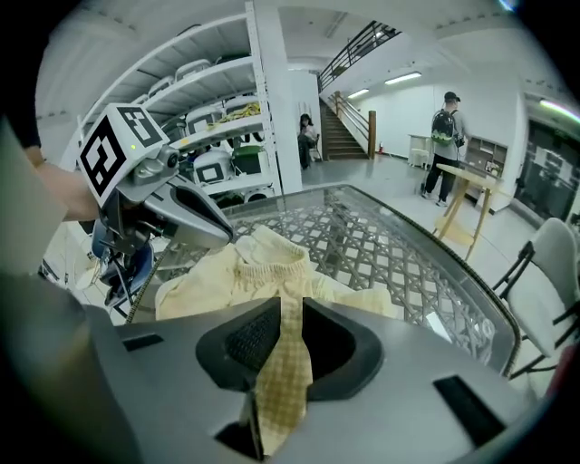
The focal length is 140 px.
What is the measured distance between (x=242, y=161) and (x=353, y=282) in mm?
1143

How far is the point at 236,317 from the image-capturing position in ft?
0.224

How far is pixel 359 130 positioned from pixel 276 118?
362.0cm

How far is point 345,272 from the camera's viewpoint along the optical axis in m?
0.208

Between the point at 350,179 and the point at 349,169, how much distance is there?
2.204ft

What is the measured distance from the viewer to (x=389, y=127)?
2.978 meters

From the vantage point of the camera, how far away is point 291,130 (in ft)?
3.601

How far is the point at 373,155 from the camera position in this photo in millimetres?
3153

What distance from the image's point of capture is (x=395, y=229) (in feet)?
0.873

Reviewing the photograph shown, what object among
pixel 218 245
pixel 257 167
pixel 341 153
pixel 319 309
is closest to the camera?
pixel 319 309

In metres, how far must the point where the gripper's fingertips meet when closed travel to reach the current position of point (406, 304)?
0.177

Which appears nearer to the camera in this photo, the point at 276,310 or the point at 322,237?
the point at 276,310

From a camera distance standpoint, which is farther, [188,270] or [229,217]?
[229,217]

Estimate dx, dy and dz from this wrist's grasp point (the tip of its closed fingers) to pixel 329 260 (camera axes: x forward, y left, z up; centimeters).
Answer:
(12.7, -7.4, 0.3)

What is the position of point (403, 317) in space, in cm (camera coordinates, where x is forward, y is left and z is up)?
(13.2, -14.7, -11.2)

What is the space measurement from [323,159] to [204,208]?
3.484 m

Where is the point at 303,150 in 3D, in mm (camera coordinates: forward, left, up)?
(2407, -225, 1559)

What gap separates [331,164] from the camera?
293.9 centimetres

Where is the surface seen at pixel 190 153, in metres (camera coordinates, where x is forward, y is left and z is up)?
(1.249, 1.164, 0.908)

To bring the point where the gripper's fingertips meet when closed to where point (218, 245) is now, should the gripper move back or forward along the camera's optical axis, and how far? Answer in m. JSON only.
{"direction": "forward", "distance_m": 0.045}

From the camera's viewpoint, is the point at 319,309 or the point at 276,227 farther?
the point at 276,227

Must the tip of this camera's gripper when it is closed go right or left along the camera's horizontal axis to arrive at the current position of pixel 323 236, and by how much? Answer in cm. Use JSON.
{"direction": "right", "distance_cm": 7.7}

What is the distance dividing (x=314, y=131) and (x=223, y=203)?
8.398ft

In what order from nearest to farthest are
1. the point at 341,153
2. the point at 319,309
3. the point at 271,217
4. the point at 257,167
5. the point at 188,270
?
the point at 319,309
the point at 188,270
the point at 271,217
the point at 257,167
the point at 341,153

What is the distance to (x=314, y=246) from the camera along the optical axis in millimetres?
268

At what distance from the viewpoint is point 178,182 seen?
0.142 metres

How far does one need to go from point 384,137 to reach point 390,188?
2939 mm
